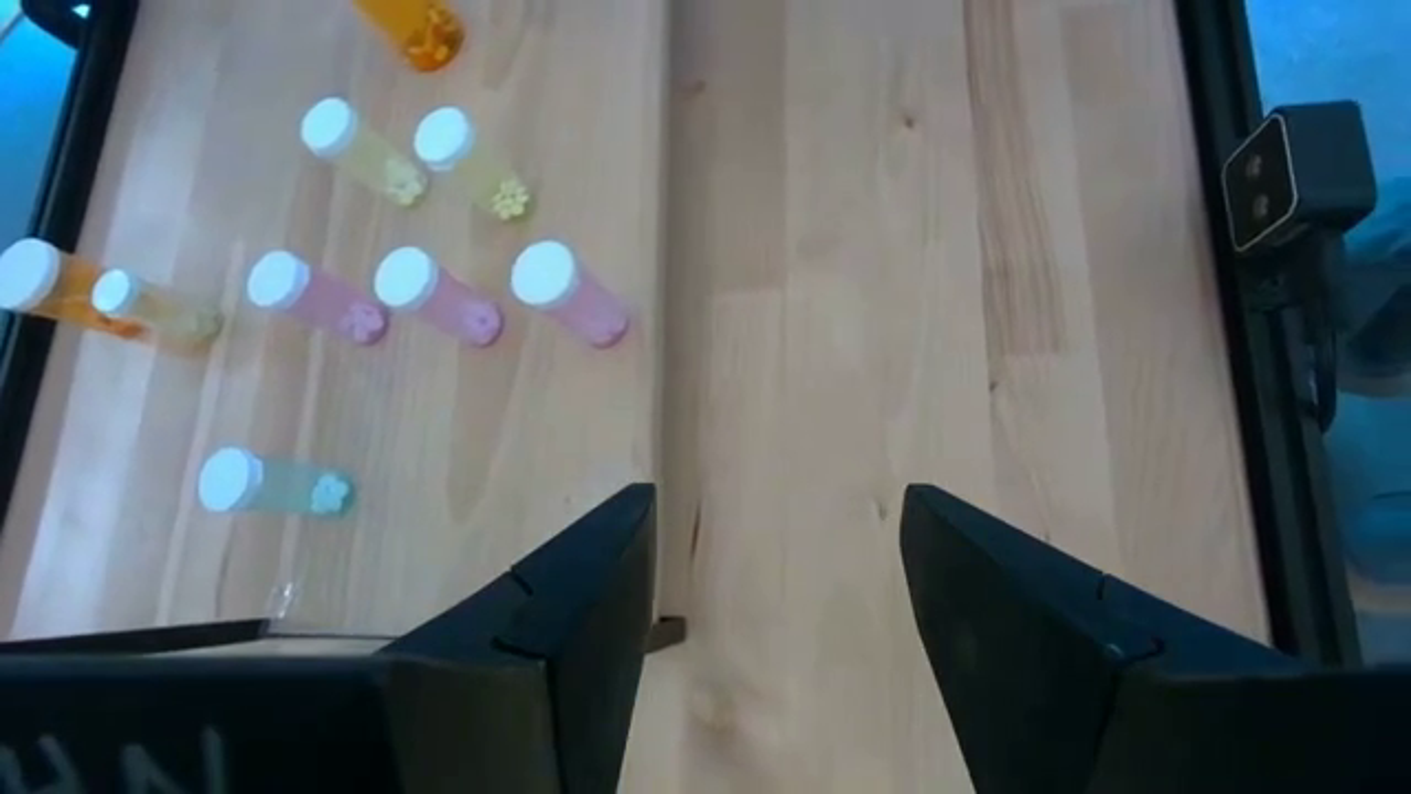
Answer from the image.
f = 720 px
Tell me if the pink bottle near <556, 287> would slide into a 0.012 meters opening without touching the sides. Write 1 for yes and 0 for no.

0

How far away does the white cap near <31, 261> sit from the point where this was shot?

0.422 meters, roughly.

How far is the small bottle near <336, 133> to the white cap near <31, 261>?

Best guess: 0.258 meters.

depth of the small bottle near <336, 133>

It's 0.323 meters away.

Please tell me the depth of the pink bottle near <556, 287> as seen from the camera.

It's about 0.272 meters away.

